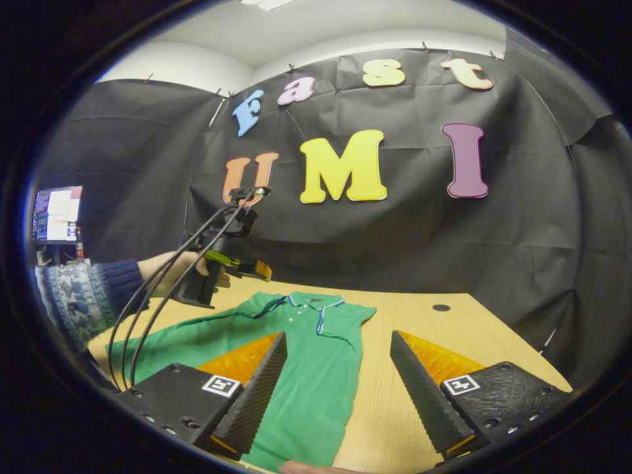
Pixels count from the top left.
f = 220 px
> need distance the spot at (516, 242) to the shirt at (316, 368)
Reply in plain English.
Somewhere around 71.3 centimeters.
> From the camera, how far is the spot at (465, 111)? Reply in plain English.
The spot at (465, 111) sits about 49.2 centimeters away.
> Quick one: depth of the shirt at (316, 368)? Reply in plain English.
Looks like 28.8 centimeters.
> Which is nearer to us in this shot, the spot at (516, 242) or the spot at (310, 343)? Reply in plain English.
Looks like the spot at (310, 343).
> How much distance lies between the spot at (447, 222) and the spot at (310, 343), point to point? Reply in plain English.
58.0 centimeters
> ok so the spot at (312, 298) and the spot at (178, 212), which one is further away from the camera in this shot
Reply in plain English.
The spot at (178, 212), by depth.
